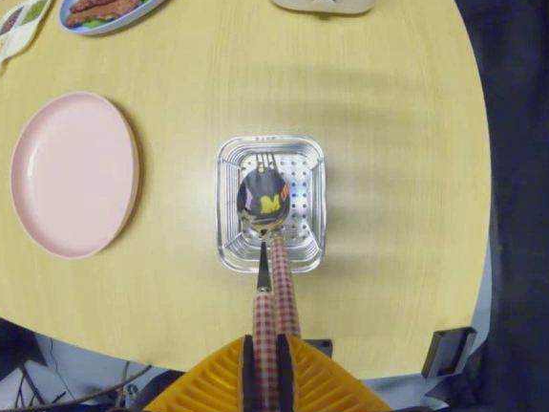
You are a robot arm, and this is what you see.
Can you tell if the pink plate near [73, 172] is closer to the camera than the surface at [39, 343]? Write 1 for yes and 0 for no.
1
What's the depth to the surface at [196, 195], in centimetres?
30.6 cm
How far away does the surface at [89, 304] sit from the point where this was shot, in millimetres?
316 mm
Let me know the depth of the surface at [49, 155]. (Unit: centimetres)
30.5 cm
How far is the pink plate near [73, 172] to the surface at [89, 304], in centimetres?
18.7 cm
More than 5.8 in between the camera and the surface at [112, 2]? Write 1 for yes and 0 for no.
1
